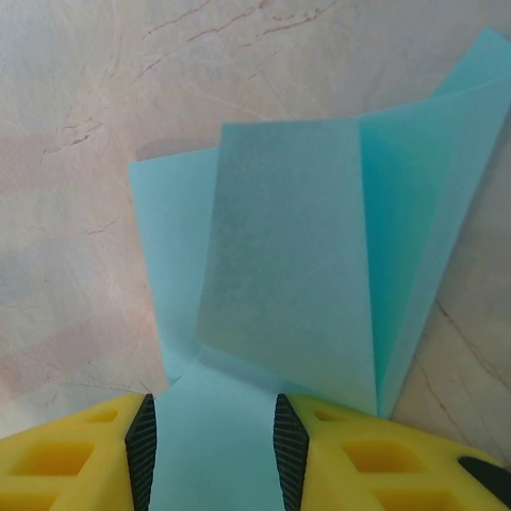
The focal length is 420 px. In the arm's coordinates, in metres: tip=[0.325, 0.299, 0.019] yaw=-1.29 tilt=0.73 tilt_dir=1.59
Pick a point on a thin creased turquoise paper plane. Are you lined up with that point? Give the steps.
Thin creased turquoise paper plane: pixel (298, 238)
Going straight down, the gripper lands at: (241, 395)
Error right in the image: about 0.015 m
Error up in the image: about 0.041 m
Image right, in the arm's axes = (cos(yaw), sin(yaw)) = (cos(-1.29), sin(-1.29)) = (0.277, -0.961)
Image up, in the arm's axes = (-sin(yaw), cos(yaw)) = (0.961, 0.277)
Move = error right * image right + error up * image up = 0.015 * (0.277, -0.961) + 0.041 * (0.961, 0.277) = (0.044, -0.003) m
New position = tip + move = (0.325, 0.299) + (0.044, -0.003) = (0.369, 0.296) m
Length of the move = sqrt(0.044^2 + (-0.003)^2) = 0.044 m
Lined up (within 0.02 m)? 0.044 >= 0.02, so no
